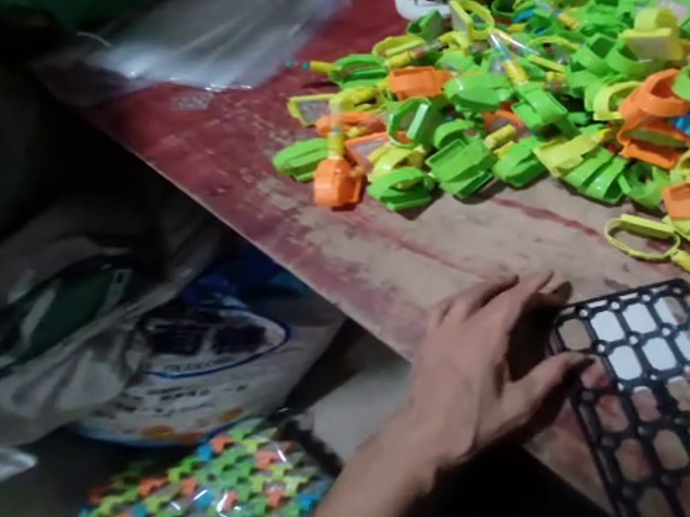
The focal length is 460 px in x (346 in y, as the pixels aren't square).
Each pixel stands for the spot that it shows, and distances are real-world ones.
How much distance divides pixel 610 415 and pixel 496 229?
19.7 centimetres

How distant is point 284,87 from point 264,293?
16.43 inches

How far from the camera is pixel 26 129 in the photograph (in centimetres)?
67.0

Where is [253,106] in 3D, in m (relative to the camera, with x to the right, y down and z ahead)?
(-0.090, -0.213, 0.533)

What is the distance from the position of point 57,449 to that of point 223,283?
21.87 inches

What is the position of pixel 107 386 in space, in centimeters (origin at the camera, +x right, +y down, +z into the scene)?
(-28.1, 21.4, 80.3)

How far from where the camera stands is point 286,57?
559 mm

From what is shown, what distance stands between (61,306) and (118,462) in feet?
1.595

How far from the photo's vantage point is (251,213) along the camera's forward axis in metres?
0.462

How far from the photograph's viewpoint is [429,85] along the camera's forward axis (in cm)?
38.3

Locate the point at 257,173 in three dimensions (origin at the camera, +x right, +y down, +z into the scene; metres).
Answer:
(-0.075, -0.107, 0.482)

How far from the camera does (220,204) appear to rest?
0.481 meters

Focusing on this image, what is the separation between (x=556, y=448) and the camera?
0.913ft

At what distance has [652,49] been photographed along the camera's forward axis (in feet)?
0.848

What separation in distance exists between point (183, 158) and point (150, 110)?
0.348 feet

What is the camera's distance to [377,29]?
0.546 meters

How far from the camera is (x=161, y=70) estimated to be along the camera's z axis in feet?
1.966
